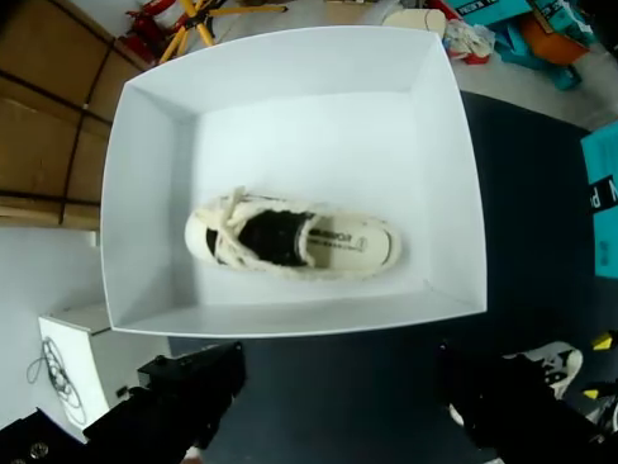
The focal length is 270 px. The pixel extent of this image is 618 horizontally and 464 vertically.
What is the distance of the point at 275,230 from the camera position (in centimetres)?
29.1

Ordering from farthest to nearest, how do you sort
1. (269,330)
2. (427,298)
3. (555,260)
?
(555,260) → (427,298) → (269,330)

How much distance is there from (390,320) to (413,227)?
160 millimetres

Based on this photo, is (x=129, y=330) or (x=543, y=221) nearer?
(x=129, y=330)

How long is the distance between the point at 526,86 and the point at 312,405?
5.651 feet

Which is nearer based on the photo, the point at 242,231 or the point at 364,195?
the point at 242,231

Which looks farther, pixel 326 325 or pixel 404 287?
pixel 404 287

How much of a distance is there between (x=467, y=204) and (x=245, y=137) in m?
0.298

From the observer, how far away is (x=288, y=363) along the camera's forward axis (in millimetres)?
336

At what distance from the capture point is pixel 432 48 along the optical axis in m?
0.222

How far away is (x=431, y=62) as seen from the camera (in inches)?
9.32

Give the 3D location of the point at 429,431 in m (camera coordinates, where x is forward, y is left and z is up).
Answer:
(0.305, -0.185, -0.316)

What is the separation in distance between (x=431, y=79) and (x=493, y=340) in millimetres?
371

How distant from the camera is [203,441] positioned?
59mm

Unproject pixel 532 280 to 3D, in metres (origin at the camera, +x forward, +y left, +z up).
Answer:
(0.306, -0.347, -0.070)

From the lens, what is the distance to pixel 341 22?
1091mm

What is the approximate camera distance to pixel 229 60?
251 mm

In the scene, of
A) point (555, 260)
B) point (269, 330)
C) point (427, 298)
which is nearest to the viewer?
point (269, 330)

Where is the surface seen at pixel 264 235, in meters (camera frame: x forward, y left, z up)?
(0.293, 0.050, -0.003)

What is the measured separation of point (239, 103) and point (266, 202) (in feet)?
0.600

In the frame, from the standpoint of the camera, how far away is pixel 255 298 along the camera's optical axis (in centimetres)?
34.5

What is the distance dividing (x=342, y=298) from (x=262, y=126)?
0.855ft

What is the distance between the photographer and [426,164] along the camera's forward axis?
313 millimetres
